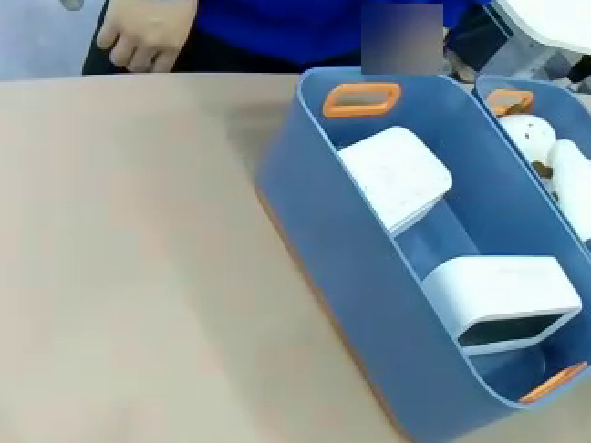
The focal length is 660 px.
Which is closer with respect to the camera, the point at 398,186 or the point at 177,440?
the point at 177,440

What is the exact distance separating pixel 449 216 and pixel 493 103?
0.144 meters

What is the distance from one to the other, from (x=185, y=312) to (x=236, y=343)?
39 millimetres

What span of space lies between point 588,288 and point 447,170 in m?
0.152

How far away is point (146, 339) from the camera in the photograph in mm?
395

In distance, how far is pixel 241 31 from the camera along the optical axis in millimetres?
670

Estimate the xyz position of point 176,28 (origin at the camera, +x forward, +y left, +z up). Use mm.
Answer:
(556, 107, 168)

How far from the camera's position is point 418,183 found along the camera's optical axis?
0.509 m

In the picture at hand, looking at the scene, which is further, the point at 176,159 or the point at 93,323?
the point at 176,159

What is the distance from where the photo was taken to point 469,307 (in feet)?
1.384

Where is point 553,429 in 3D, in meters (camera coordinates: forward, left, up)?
(0.501, -0.213, -0.172)

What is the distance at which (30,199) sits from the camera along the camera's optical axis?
0.414m

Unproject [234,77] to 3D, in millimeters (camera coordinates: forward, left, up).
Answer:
(577, 56, 127)

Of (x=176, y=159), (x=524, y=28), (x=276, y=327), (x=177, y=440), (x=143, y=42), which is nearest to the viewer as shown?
(x=177, y=440)

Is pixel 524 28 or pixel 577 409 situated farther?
pixel 524 28

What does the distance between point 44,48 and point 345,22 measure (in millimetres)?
1219

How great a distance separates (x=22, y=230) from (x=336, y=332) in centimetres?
22.6

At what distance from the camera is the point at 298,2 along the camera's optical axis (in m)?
0.642

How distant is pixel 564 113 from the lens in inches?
27.56

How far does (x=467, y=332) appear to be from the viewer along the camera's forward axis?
17.17 inches

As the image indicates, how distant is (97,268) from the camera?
40.8 centimetres

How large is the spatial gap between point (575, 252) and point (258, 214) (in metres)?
0.257

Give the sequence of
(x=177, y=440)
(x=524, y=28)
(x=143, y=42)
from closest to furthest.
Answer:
1. (x=177, y=440)
2. (x=143, y=42)
3. (x=524, y=28)
